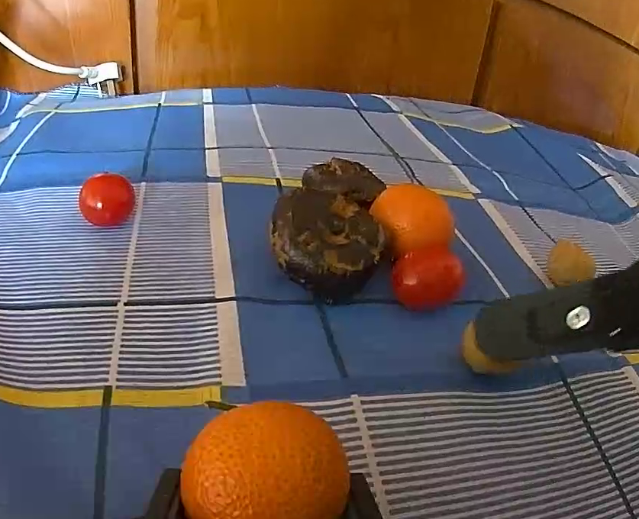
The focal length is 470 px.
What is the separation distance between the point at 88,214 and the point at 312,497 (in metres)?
0.175

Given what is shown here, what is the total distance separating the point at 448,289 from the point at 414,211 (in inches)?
1.56

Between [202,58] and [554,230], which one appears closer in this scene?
[554,230]

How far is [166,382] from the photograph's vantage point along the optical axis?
0.141 meters

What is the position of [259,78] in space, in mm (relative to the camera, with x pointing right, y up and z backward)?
(-57, 196, -475)

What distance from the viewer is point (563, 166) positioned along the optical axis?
40.2 centimetres

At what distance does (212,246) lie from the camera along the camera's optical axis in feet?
0.692

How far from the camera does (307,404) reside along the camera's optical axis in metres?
0.143

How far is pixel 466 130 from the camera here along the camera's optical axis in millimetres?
438

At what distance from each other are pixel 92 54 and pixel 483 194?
386mm

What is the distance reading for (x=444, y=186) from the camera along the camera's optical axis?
313 mm

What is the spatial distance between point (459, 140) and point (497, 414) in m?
0.304

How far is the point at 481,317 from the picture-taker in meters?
0.141

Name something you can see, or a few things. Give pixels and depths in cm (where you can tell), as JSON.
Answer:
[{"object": "mandarin", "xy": [263, 480], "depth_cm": 8.4}, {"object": "blue checked cloth", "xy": [20, 456], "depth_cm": 10.5}, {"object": "small yellow-green fruit", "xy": [477, 356]}]

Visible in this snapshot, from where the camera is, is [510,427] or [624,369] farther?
[624,369]

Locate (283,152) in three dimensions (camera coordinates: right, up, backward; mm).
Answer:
(-23, 74, -315)

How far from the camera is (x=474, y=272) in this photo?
0.757ft

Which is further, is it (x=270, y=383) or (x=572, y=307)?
(x=270, y=383)
